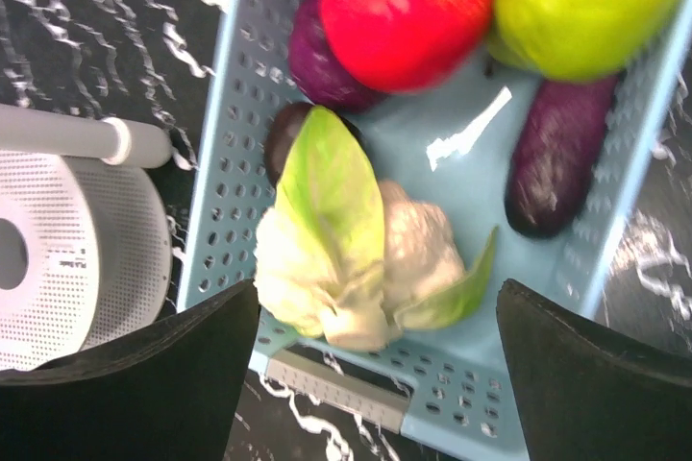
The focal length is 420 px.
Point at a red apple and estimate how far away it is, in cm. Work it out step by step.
Pixel: (400, 40)
Edges: (331, 46), (476, 46)
Size in pixels = 476 - 331 = 145 px
True size ≈ 6.9 cm
Distance = focal length × true size / size in pixels = 420 × 6.9 / 145 = 20.0 cm
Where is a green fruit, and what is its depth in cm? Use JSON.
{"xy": [569, 38], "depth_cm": 16.2}
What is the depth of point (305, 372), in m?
0.22
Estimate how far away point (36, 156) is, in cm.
29.1
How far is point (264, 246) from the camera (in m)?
0.22
